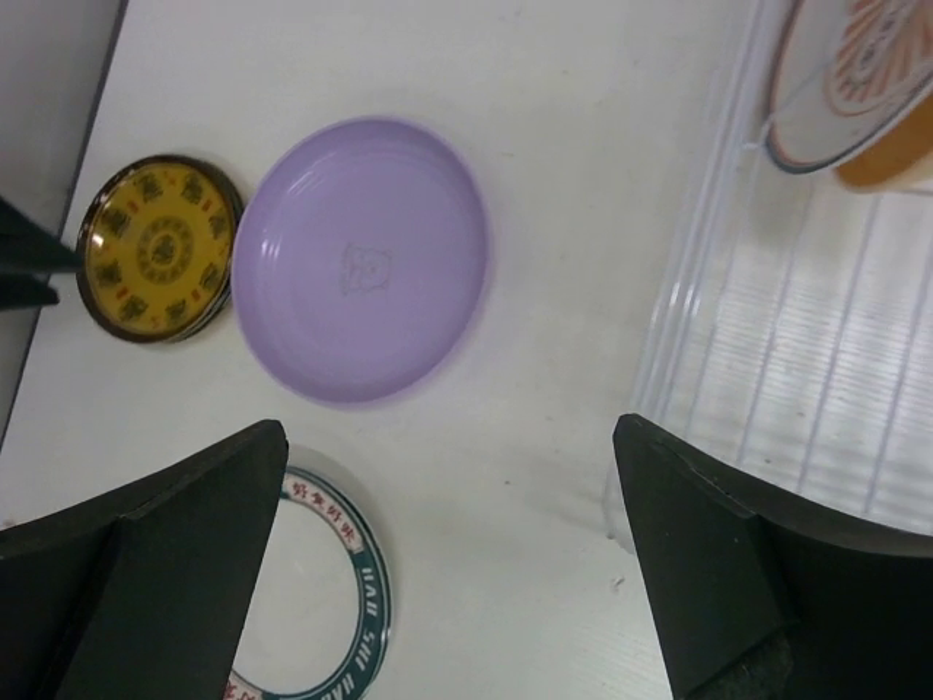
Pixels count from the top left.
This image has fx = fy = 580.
> After mirroring the image top-to-bottom, is the yellow-and-brown plate at (x=161, y=225) on the right or left side? Answer in JSON.
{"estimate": "left"}
> If the arm reached for the image centre instead of the yellow-and-brown plate at (x=161, y=225), which way would it need to shift to reach the yellow-and-brown plate at (x=161, y=225), left or right? Answer in JSON.
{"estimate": "left"}
